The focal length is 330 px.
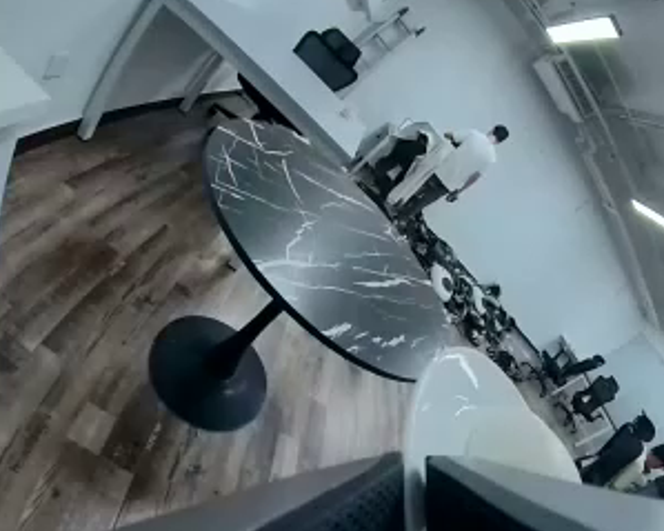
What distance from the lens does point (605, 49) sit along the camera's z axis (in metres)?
2.74

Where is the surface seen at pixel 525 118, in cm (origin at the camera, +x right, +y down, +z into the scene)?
(269.4, -222.9, 416.7)

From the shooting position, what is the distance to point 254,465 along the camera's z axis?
0.99 metres

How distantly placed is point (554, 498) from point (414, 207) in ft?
12.60

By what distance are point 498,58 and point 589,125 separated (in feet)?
5.28

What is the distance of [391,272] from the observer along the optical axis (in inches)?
34.68

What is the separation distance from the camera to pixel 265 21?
198.6 centimetres

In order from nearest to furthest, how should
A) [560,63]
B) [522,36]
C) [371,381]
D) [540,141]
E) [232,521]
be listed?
[232,521]
[371,381]
[560,63]
[522,36]
[540,141]

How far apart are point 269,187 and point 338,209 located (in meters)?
0.25

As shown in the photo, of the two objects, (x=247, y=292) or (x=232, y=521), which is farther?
(x=247, y=292)

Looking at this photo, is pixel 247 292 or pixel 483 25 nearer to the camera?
pixel 247 292

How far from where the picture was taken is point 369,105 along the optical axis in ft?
14.56

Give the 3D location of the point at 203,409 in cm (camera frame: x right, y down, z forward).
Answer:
(-42.1, 44.3, 100.6)

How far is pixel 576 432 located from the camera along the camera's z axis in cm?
428.4

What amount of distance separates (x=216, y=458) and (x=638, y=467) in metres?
2.54

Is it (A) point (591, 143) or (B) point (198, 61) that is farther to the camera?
(A) point (591, 143)

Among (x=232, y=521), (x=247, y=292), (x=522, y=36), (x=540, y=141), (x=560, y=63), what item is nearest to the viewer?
(x=232, y=521)

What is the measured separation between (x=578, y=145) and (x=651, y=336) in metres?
4.26

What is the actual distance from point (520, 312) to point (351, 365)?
510.0 centimetres

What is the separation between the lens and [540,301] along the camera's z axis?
210.17 inches

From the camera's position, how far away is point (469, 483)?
0.239 feet

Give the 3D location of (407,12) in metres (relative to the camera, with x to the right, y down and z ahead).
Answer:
(0.819, -3.351, 3.813)

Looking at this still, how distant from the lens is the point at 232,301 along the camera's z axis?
142.3 centimetres
